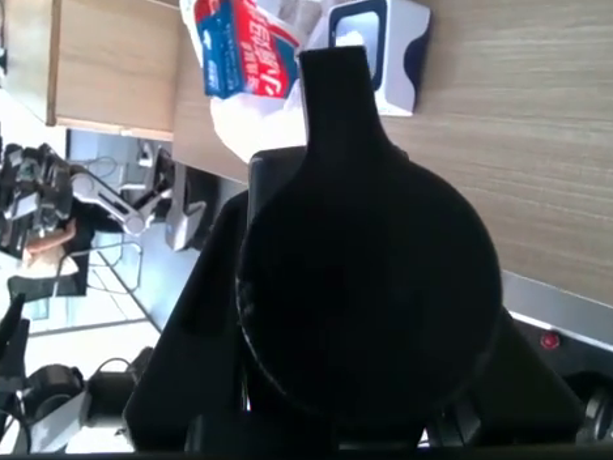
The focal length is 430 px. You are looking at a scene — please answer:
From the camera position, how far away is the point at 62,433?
1.944 feet

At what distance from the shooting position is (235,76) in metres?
0.48

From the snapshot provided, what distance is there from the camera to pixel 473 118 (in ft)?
1.35

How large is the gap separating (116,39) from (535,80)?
2.648 ft

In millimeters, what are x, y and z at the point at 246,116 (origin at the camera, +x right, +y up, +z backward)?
(-87, 165, -617)

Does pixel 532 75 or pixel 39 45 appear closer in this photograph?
pixel 532 75

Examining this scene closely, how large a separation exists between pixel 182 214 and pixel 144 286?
1210 mm

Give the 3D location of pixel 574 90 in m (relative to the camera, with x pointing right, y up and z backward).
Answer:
(0.212, 0.111, -0.349)

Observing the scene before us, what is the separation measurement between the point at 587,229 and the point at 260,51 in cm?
38.4

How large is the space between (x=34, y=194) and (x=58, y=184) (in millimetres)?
152

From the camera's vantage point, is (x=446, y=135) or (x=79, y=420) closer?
(x=446, y=135)

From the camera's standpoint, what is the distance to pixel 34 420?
0.58 m

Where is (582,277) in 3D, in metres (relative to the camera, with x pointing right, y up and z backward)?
(0.214, -0.037, -0.343)

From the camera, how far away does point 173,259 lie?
2691 mm

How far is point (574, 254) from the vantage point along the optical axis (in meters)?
0.35

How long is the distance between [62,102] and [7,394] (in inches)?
22.47

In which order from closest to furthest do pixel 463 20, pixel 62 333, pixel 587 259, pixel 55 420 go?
pixel 587 259 < pixel 463 20 < pixel 55 420 < pixel 62 333

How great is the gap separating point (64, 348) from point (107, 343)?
0.26m

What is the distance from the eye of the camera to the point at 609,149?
330mm

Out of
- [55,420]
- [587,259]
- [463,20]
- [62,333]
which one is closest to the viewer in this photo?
[587,259]

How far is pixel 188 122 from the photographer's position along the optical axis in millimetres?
918

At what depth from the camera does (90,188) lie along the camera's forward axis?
196.0 cm

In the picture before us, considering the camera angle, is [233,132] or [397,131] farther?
[233,132]
